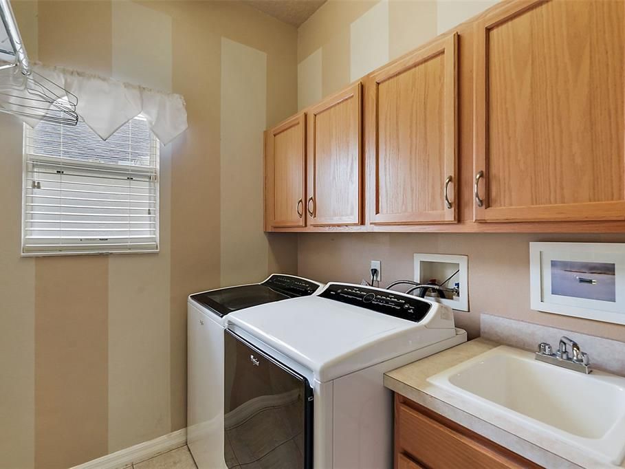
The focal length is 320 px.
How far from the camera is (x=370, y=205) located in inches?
58.8

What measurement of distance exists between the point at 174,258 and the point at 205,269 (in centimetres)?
21

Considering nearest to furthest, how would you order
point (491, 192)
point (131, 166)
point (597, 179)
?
point (597, 179)
point (491, 192)
point (131, 166)

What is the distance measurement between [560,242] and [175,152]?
81.3 inches

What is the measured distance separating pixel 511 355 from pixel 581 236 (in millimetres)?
504

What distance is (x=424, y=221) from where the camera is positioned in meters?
1.25

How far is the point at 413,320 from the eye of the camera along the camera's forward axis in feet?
4.17

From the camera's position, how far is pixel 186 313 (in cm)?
208

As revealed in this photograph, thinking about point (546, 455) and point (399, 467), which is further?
point (399, 467)

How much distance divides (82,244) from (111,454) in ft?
4.02

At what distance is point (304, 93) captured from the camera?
8.17 feet

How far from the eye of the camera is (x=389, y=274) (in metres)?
1.82

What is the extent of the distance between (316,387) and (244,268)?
4.76ft

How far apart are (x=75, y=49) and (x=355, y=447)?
7.59 ft

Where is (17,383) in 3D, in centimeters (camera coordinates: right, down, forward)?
(-149, 75, 163)

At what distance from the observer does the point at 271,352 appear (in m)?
1.19

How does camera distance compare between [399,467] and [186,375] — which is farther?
[186,375]

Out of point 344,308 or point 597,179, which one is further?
point 344,308

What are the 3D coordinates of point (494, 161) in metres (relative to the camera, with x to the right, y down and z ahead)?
(0.61, -0.24, 1.05)

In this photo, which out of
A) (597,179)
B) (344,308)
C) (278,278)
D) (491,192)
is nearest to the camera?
(597,179)

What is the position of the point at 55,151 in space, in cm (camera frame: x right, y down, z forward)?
(-136, -44, 171)

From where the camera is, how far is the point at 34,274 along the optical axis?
1.66m

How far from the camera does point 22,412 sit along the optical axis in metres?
1.64
